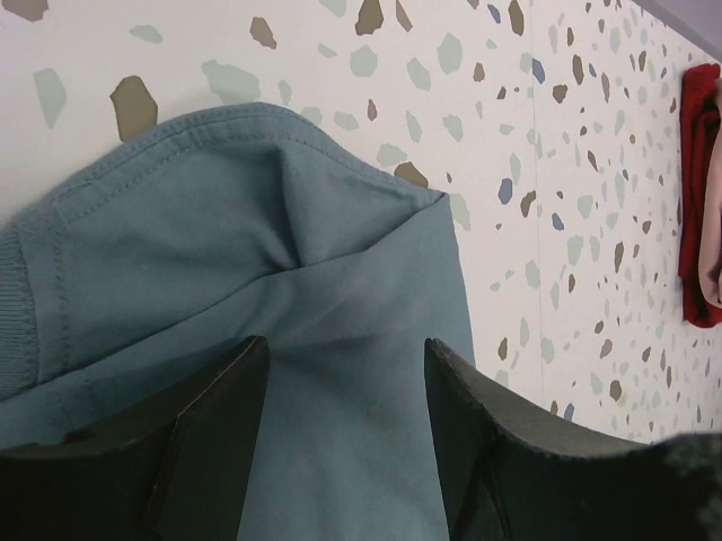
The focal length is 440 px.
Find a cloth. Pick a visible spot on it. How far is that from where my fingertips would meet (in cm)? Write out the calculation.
Where the fingertips would meet: pixel (344, 346), depth: about 14.8 cm
Cloth: pixel (701, 113), depth: about 40.1 cm
Forward = object depth - fingertip depth = 40.1 - 14.8 = 25.3 cm
Right of the fingertips: about 31.5 cm
Down from the fingertips: about -17.3 cm
Distance = sqrt(forward^2 + right^2 + down^2) = sqrt(25.3^2 + 31.5^2 + (-17.3)^2) = 44.0 cm
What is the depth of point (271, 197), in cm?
15.0
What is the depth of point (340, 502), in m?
0.17
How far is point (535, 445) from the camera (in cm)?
6.2
